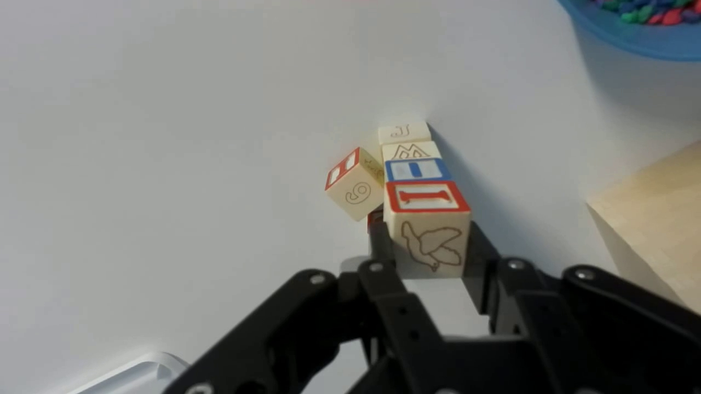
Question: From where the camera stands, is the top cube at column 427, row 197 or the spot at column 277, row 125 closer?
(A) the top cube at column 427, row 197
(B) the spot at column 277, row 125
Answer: A

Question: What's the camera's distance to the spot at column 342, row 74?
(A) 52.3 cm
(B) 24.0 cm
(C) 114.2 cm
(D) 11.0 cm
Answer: B

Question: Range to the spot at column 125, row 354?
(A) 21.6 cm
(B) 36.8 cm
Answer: B

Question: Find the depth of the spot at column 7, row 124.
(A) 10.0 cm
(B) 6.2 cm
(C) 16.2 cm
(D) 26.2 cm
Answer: D

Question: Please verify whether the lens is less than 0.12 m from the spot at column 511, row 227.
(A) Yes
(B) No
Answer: B

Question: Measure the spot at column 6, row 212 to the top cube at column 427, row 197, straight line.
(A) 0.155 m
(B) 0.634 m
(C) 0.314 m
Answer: C

